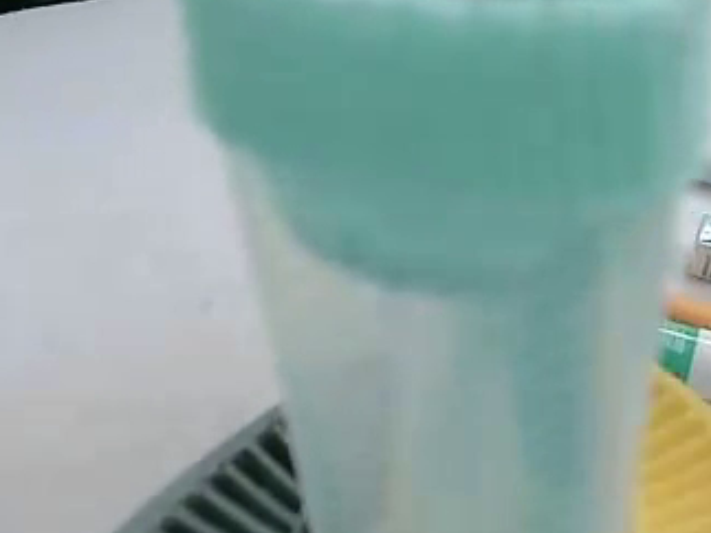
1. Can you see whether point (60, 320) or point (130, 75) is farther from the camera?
point (130, 75)
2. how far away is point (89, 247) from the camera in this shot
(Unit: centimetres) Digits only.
34.4
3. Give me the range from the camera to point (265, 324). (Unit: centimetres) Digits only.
31.7
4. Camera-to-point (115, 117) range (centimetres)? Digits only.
39.7
